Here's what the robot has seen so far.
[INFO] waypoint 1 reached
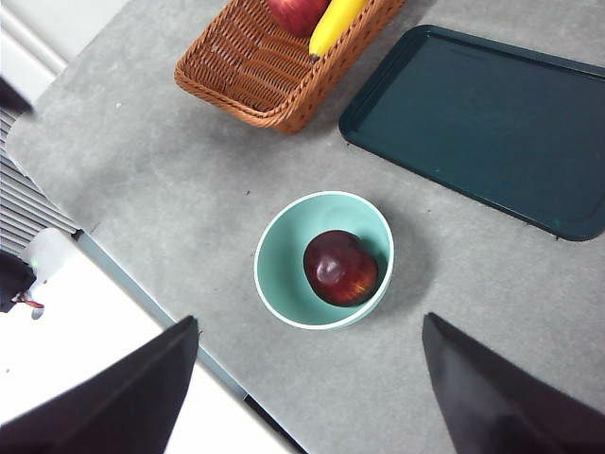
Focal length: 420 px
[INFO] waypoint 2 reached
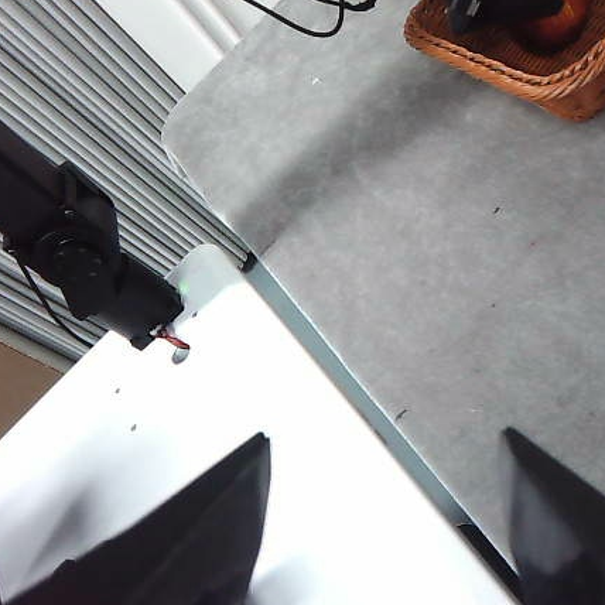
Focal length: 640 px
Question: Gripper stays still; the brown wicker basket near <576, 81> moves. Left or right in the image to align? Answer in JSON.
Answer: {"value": "left"}

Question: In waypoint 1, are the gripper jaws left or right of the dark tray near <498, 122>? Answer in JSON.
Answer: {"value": "left"}

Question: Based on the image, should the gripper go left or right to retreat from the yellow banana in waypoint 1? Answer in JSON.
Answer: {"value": "left"}

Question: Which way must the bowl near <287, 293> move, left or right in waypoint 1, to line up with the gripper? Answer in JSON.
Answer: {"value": "right"}

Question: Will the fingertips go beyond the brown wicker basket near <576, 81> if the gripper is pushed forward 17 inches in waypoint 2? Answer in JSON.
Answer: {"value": true}

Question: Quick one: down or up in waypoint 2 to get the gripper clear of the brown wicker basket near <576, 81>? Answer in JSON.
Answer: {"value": "down"}

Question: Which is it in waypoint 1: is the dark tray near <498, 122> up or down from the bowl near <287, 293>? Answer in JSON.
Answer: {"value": "up"}

